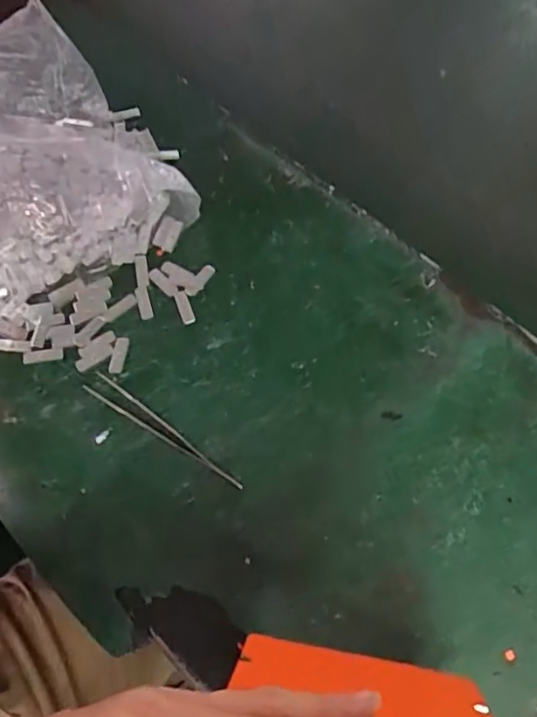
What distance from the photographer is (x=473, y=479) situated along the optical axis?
34.0 centimetres

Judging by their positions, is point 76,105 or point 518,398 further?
point 76,105

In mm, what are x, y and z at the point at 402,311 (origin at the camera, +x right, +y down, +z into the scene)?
(87, -30, 382)

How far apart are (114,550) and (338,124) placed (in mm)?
761

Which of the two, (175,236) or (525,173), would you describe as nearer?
(175,236)

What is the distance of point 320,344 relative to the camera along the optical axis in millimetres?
380

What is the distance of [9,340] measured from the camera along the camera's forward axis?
0.382m

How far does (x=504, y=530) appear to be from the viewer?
0.328 meters

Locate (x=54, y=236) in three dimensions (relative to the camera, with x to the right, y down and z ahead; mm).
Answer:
(-150, -85, 413)

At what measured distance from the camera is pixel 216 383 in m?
0.372

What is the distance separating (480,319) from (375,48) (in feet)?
2.328

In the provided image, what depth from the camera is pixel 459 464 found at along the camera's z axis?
0.344 m

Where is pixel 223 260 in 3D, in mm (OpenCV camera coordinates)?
(-31, -68, 409)

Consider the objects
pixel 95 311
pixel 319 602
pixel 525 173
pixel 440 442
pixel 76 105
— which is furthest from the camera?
pixel 525 173

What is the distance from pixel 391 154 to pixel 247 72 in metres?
0.358

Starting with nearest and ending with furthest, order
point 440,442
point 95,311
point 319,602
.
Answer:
point 319,602 < point 440,442 < point 95,311

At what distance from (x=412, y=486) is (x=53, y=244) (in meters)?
0.286

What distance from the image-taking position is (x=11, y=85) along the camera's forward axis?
0.415m

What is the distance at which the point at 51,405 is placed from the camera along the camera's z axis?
14.44 inches

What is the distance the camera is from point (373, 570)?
1.061ft

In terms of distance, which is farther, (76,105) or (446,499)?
(76,105)

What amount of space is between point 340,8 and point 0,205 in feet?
1.976

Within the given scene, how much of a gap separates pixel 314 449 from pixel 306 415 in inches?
0.84
